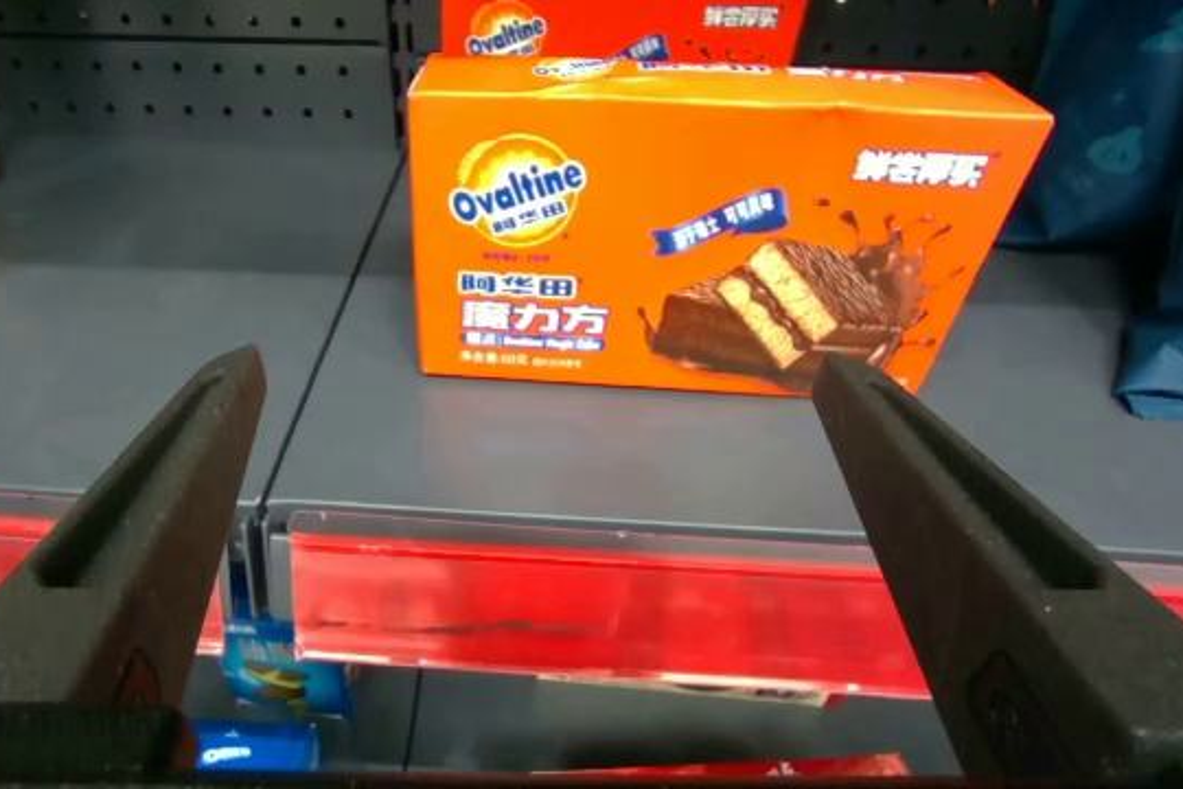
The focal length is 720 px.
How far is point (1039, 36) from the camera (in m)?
0.415
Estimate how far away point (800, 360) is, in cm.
26.1
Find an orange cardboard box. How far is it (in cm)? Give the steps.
Pixel: (699, 226)
Edges: (414, 214), (994, 239)
Span in pixels = √((994 - 414)² + (239 - 214)²) = 581 px
Actual span ≈ 18.9 cm
Distance from the camera = focal length × actual span / span in pixels = 720 × 18.9 / 581 = 23.4 cm
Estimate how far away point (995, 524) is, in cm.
8.5
